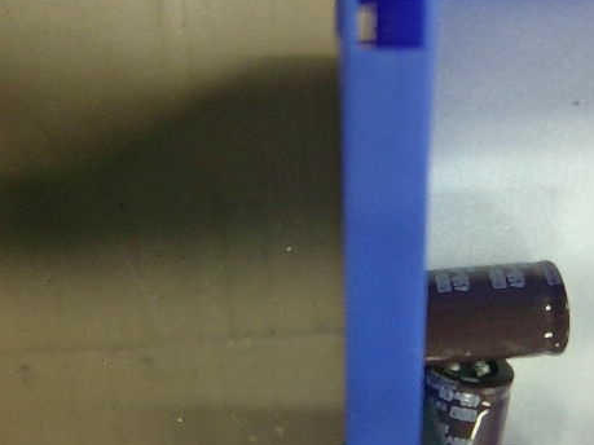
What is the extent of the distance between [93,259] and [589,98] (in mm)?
215

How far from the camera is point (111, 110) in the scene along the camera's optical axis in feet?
0.87

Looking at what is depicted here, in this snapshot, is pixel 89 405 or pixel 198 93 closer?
pixel 198 93

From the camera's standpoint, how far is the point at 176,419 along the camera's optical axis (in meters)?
0.30

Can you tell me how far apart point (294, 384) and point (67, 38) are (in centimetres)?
18.5

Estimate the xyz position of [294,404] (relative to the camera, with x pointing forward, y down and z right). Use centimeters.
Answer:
(29.3, 9.0, -0.1)

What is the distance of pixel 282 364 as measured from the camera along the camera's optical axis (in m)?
0.29

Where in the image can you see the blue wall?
(388, 259)

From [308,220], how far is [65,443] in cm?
16.5

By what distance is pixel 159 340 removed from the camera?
0.942ft

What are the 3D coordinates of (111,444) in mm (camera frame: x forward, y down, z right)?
(300, 110, -92)

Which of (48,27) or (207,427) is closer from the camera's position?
(48,27)

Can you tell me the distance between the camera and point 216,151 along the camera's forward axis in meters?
0.27

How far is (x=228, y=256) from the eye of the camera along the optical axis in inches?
10.92

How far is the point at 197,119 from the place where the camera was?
264mm

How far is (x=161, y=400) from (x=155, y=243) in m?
0.08

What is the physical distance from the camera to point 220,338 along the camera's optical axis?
0.29 meters
